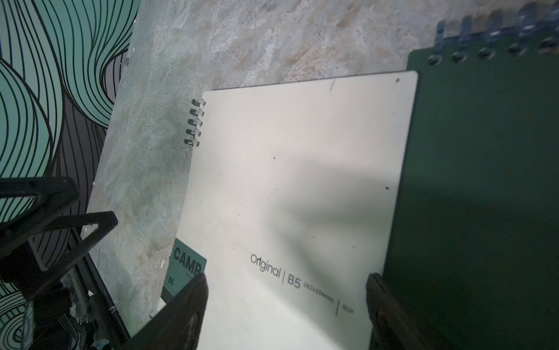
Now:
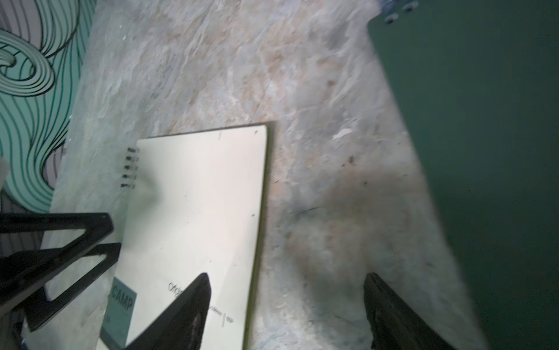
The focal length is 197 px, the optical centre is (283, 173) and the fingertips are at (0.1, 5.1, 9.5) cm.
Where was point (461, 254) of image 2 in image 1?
out of view
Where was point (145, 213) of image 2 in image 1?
[214, 174]
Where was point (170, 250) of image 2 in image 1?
[251, 218]
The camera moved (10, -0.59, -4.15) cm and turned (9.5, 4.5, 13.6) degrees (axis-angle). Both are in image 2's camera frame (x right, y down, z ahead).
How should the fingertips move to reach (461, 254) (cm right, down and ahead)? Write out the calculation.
Match in image 1: out of view, so can't triangulate
Depth by eye ≈ 8.3 cm
Right of the camera ≈ 7.5 cm
Down from the camera ≈ 3.2 cm
From the fingertips = (right, down, depth) - fingertips = (7.5, 3.2, 8.3) - (0.1, 5.1, 9.5) = (7.4, -1.9, -1.2) cm
Would closing now pinch that exact spot? no
